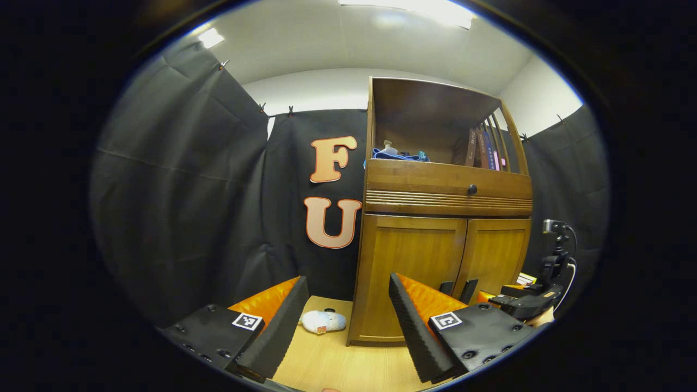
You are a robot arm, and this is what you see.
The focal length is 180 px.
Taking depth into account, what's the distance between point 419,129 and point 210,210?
1.106 m

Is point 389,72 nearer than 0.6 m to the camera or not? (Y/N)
N

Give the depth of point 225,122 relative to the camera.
0.610 m

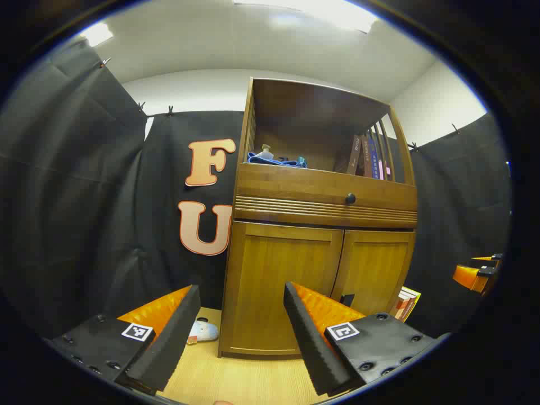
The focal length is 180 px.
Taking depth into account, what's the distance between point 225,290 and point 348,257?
0.333 m

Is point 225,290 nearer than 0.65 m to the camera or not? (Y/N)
Y

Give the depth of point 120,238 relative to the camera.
0.669 m

